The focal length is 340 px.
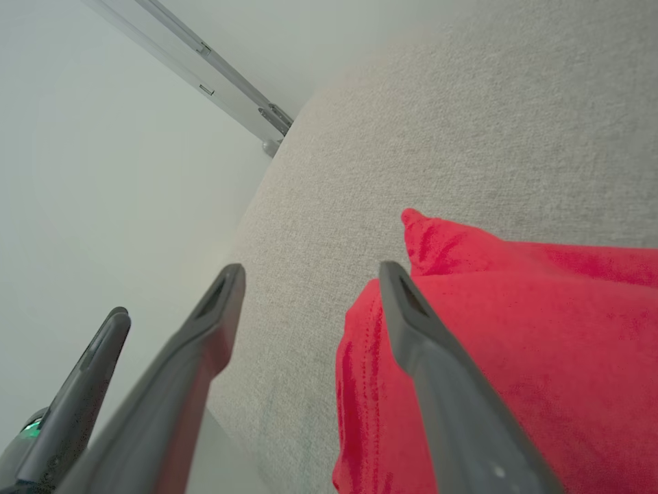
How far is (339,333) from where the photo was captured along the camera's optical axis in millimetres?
243

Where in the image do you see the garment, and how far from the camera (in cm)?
[580, 343], 10.8 cm

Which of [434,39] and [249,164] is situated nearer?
[434,39]

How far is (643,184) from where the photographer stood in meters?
0.152

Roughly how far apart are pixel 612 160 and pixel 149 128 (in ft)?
2.869

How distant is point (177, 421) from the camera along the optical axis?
63mm

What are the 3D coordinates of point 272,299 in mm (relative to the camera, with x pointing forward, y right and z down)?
(325, -55, 51)

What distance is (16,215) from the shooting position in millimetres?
652

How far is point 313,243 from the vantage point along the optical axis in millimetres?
312

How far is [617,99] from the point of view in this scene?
0.176 m

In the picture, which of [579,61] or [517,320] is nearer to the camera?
[517,320]

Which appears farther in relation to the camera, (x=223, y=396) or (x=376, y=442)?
(x=223, y=396)

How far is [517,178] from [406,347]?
0.153m

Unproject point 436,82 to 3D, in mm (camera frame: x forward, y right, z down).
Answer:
(289, 90, -138)

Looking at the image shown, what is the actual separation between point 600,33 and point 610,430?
21.7cm

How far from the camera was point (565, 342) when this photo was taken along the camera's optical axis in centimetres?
11.0

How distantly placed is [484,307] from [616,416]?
48mm

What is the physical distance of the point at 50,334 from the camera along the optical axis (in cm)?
70.7
